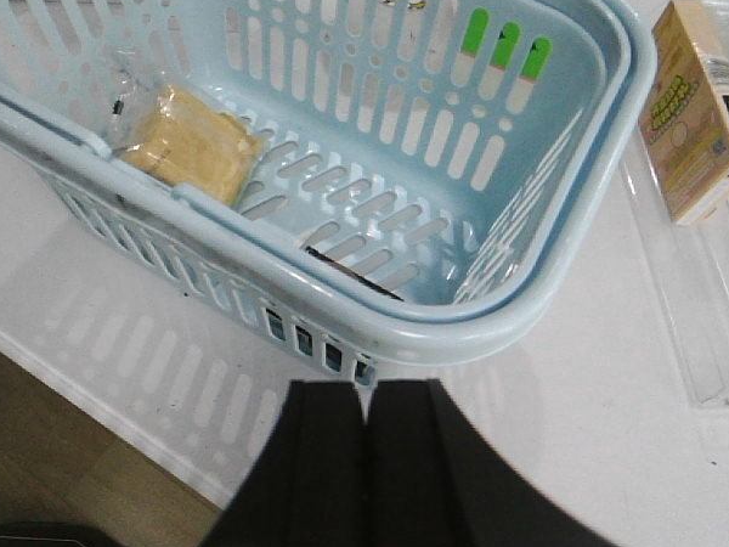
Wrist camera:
Q1. What's the distance to the spot at pixel [506, 119] from the camera position in cm? Round it.
A1. 37 cm

Q2. Which of the spot at pixel [278, 241] and the spot at pixel [610, 421] is at the front, depth-wise?
A2. The spot at pixel [278, 241]

Q3. What distance is the spot at pixel [187, 338] from the camera at in cm? Round it.
A3. 39 cm

Q4. Checking: how far is the spot at pixel [698, 526] from the spot at pixel [506, 119] in cm? Round it.
A4. 27 cm

Q5. Give me the range from the camera to the spot at pixel [28, 514]. [cm] Round it.
A5. 100 cm

